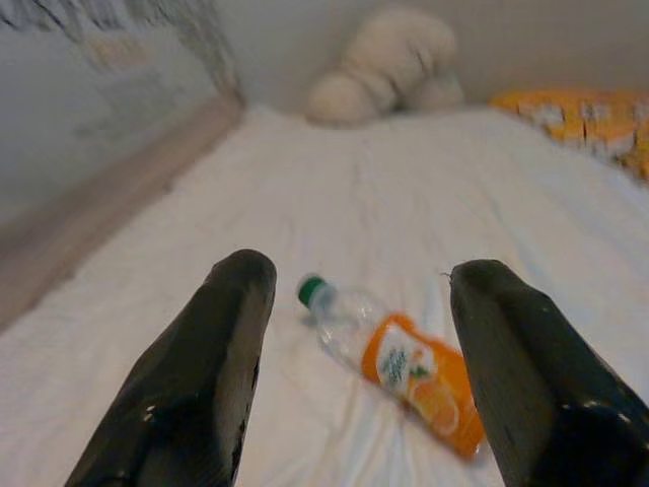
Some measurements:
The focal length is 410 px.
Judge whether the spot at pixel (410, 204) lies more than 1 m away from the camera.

Nope

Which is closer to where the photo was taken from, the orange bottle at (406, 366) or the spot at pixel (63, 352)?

The orange bottle at (406, 366)

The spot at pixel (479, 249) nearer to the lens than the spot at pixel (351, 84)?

Yep

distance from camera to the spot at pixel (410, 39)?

Around 1.016 m

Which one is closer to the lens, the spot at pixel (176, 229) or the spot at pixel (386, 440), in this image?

The spot at pixel (386, 440)

